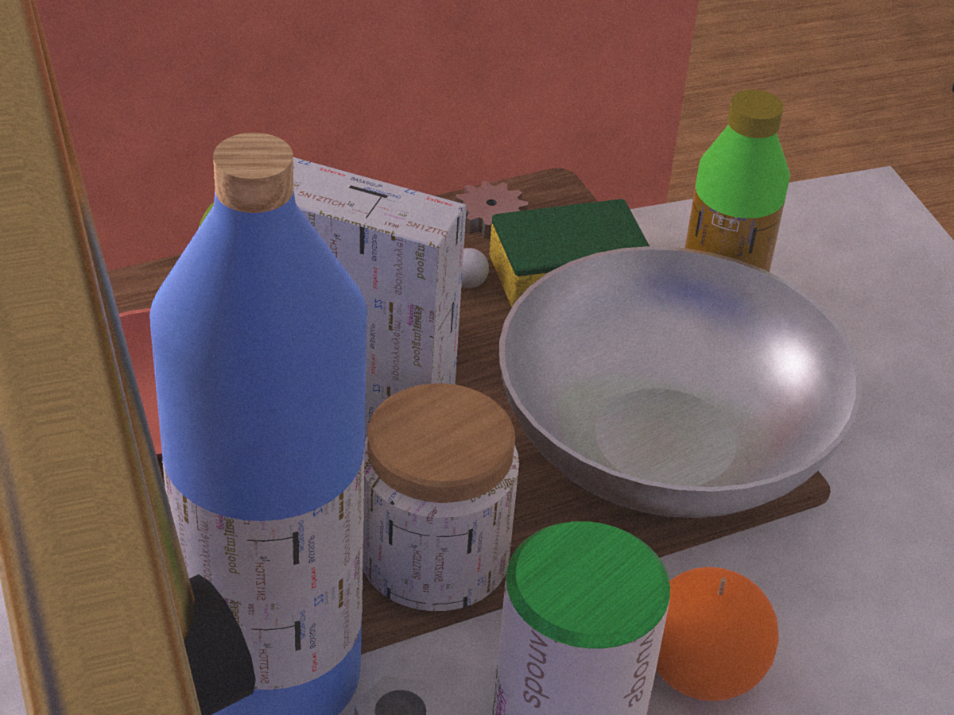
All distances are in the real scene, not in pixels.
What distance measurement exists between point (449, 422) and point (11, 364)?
0.425 m

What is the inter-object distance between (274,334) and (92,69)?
73.9cm

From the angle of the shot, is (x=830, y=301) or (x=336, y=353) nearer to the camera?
(x=336, y=353)

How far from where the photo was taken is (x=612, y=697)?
30.99 inches

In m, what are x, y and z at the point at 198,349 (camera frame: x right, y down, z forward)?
(-0.109, -0.003, 0.684)

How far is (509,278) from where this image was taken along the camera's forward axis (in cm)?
107.8

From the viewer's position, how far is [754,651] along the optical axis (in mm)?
839

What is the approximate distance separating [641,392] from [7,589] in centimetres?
62.5

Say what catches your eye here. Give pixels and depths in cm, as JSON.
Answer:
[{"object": "bowl", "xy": [678, 380], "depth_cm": 103.7}]

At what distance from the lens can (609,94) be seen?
153.8 cm

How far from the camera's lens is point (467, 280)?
108.3cm

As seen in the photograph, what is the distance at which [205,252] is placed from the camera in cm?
67.8

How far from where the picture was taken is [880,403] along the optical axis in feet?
3.421

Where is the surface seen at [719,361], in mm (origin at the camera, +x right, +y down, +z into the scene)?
(144, 2, 1039)

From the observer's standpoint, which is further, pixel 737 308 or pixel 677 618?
pixel 737 308

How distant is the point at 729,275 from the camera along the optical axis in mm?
1035

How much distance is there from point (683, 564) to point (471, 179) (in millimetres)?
676

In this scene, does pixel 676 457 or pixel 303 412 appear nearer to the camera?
pixel 303 412
